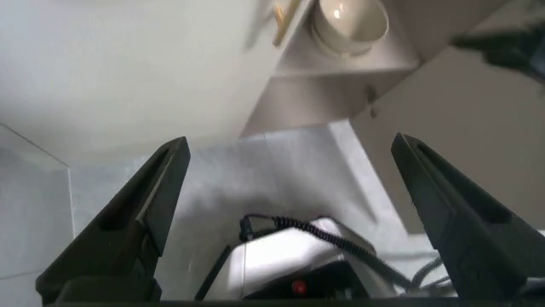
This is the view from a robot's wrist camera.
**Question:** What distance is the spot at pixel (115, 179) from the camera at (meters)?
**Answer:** It's about 0.731 m away.

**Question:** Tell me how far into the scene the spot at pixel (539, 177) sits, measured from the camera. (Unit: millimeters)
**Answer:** 493 mm or so.

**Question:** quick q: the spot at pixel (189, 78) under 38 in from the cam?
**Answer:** yep

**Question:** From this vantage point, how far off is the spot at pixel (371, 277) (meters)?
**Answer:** 0.649 m, roughly.

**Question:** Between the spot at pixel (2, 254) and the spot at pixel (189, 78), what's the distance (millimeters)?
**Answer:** It's about 397 mm.

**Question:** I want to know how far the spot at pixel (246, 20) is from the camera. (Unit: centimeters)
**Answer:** 32.2 cm, roughly.

